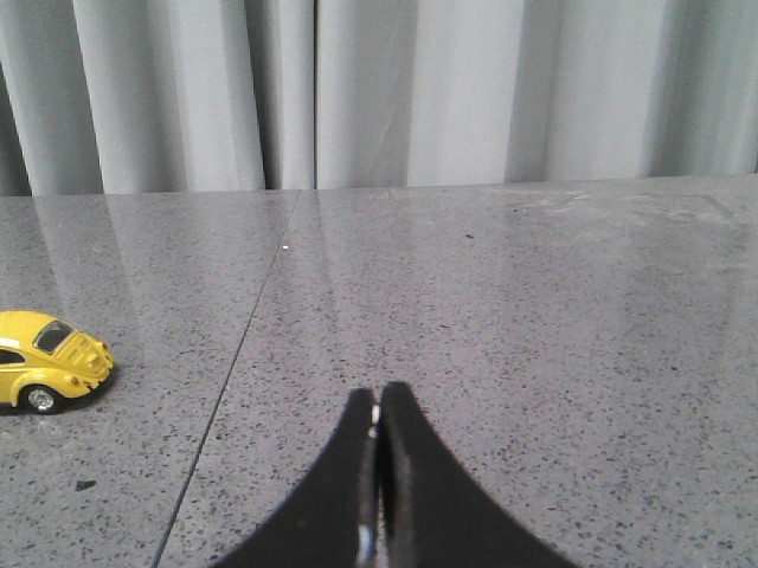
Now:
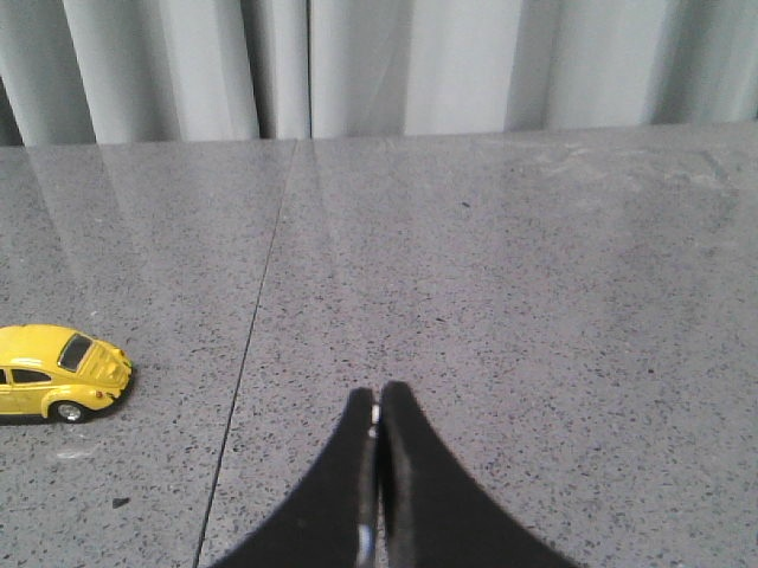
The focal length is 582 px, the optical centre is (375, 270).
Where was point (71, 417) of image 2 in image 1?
[42, 406]
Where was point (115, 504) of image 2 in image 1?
[78, 487]
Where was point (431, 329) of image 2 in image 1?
[435, 334]
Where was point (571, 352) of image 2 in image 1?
[586, 352]
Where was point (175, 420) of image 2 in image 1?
[155, 412]
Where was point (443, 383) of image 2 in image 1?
[449, 379]
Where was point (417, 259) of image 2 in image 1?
[420, 278]
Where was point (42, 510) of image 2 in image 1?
out of view
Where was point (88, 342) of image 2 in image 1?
[68, 330]
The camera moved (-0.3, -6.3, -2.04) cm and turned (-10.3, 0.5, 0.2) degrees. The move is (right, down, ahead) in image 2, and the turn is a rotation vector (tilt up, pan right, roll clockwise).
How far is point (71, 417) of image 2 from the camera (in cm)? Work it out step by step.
Same point in image 1: (42, 406)
Lens distortion: small
Without the rotation = (42, 406) rotated by (10.3, -0.5, -0.2) degrees = (44, 301)
Shift in y = 301 - 417 = -116 px
Pixels from centre = 301 - 270 = 31 px
Depth = (focal length · move down - pixels from centre · move ahead) / shift = (582 · (-6.3) - 31 · (-2.04)) / (-116) = (-3666.6 - (-63.24)) / (-116) = -3603.36 / (-116) = 31.1 cm
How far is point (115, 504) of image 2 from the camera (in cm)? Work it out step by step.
Same point in image 1: (78, 487)
Lens distortion: small
Without the rotation = (78, 487) rotated by (10.3, -0.5, -0.2) degrees = (87, 376)
Shift in y = 376 - 504 = -128 px
Pixels from centre = 376 - 270 = 106 px
Depth = (focal length · move down - pixels from centre · move ahead) / shift = (582 · (-6.3) - 106 · (-2.04)) / (-128) = (-3666.6 - (-216.24)) / (-128) = -3450.36 / (-128) = 27.0 cm
